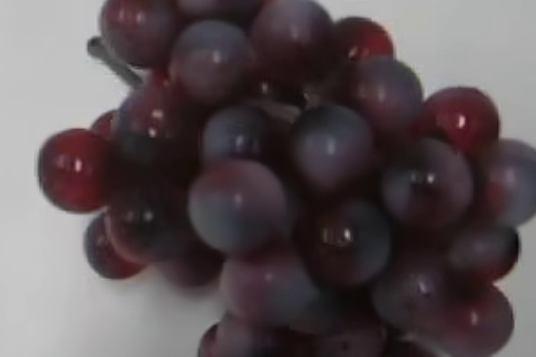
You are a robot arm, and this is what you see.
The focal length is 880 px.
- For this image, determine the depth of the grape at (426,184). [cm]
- 19.0 centimeters
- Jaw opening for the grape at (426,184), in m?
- 0.021 meters
